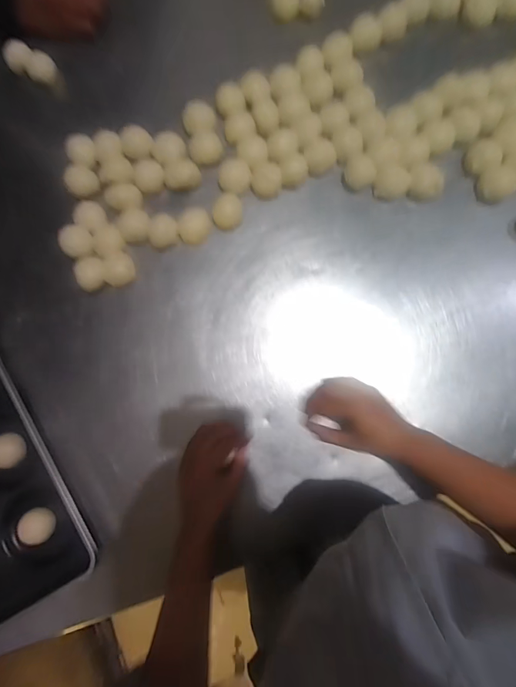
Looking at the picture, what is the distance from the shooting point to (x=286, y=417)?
48.6 centimetres

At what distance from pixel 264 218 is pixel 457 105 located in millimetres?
315

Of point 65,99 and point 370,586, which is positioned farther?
point 65,99

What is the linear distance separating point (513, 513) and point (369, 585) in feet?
0.70

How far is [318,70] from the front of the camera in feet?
1.66

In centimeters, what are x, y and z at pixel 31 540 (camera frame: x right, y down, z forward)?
(-30.7, 26.7, 46.9)

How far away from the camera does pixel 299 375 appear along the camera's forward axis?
0.50 meters

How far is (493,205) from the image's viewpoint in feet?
1.60

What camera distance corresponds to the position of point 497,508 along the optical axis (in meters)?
0.35

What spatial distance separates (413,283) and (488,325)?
116 millimetres

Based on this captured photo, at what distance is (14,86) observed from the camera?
67.5 cm

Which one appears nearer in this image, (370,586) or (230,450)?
(370,586)

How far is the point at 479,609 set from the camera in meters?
0.20

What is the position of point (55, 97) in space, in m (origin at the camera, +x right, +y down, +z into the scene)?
(-0.314, -0.382, 0.537)

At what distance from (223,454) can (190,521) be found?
88 mm

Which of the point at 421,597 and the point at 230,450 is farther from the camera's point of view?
the point at 230,450

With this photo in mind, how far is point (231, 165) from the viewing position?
503 mm

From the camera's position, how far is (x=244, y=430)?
0.48 metres

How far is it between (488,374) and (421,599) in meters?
0.38

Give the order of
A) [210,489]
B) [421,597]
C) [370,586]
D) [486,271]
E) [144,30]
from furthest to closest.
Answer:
[144,30]
[486,271]
[210,489]
[370,586]
[421,597]

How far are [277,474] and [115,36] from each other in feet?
2.34

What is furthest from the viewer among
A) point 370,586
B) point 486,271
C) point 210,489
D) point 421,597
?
point 486,271

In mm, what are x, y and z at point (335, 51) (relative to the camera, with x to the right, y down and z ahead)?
(113, -427, 506)
